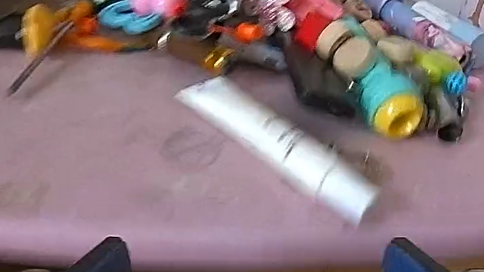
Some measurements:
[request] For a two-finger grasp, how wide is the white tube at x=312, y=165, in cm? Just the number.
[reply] 2.3
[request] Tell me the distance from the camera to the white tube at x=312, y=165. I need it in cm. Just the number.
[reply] 24.7
